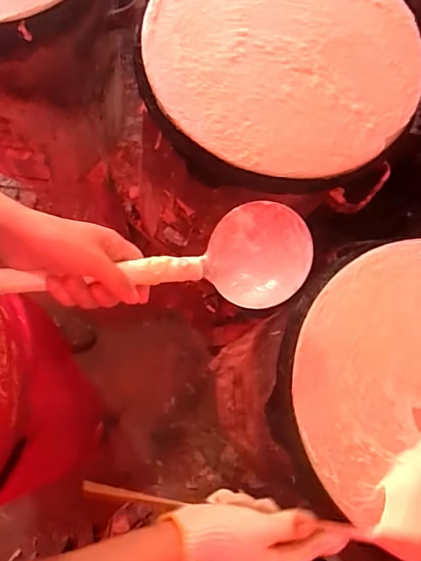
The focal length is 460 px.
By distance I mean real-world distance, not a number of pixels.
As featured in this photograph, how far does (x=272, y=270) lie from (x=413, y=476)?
0.29 m

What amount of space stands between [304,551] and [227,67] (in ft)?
1.85

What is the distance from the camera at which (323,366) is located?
56.3cm

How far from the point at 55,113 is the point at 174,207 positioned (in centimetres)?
28.0

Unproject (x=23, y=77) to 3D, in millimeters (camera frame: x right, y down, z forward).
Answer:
(-296, -318, 690)

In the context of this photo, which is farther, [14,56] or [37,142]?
[37,142]

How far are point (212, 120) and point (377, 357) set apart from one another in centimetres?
35.3

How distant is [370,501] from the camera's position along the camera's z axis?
530 mm

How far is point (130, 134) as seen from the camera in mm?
1407

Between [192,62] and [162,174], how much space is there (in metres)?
0.20

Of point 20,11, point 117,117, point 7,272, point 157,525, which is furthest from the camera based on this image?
point 117,117

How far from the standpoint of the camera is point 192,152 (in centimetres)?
60.8

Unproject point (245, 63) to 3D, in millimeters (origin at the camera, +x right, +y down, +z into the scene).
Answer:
(41, -284, 618)

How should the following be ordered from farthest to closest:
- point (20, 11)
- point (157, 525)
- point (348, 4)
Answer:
point (348, 4) → point (20, 11) → point (157, 525)

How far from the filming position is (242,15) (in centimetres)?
63.6

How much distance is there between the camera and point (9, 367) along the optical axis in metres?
0.44

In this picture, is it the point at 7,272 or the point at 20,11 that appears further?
the point at 20,11

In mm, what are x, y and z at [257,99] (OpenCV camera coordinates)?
(55, -234, 609)

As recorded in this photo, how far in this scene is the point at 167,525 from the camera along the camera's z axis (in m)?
0.43

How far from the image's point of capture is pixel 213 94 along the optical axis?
603 mm

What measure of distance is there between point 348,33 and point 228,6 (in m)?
0.17

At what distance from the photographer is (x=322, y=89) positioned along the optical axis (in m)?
0.63

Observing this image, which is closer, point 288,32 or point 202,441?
point 288,32
